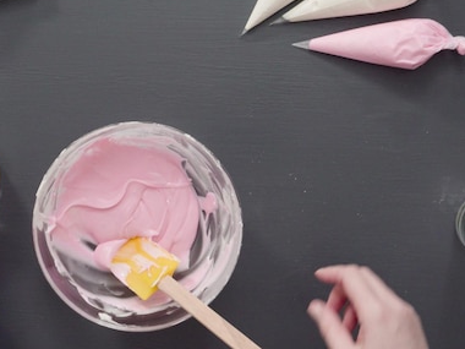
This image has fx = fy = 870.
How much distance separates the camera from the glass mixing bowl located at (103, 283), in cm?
The glass mixing bowl located at (103, 283) lies at roughly 89.1 centimetres from the camera.
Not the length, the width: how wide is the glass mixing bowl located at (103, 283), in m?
Edge to edge, the glass mixing bowl located at (103, 283) spans 0.207 metres.
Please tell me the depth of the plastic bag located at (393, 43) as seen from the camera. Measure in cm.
Looking through the camera, the plastic bag located at (393, 43) is about 88.9 centimetres away.
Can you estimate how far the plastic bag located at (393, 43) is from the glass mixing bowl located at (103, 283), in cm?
A straight line from the glass mixing bowl located at (103, 283) to the plastic bag located at (393, 43) would be 38.4 centimetres long.
